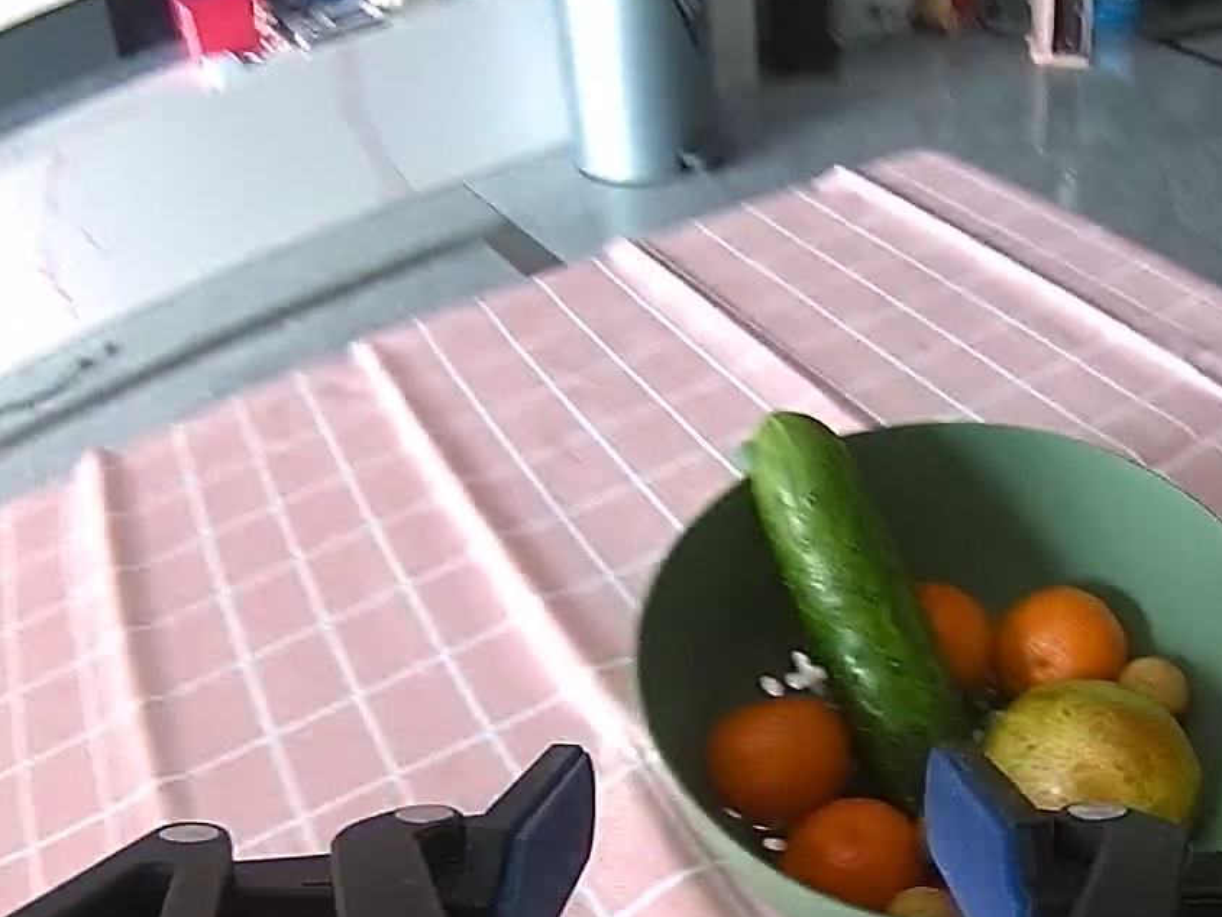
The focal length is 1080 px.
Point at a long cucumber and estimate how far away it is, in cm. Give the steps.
Position in the image: (856, 616)
Edges: (802, 627), (914, 581)
Size in the image = √((914 − 802)² + (627 − 581)²) = 121 px
Actual size ≈ 3.8 cm
Depth = focal length × actual size ÷ size in the image = 1080 × 3.8 ÷ 121 = 33.9 cm
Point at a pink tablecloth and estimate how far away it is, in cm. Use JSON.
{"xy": [248, 587], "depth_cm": 44.4}
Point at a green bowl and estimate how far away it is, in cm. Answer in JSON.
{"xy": [1117, 500], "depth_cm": 36.0}
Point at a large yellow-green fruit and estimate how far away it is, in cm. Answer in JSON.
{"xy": [1095, 746], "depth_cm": 29.0}
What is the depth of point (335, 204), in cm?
161.6
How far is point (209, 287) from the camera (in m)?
1.53
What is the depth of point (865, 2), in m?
2.07
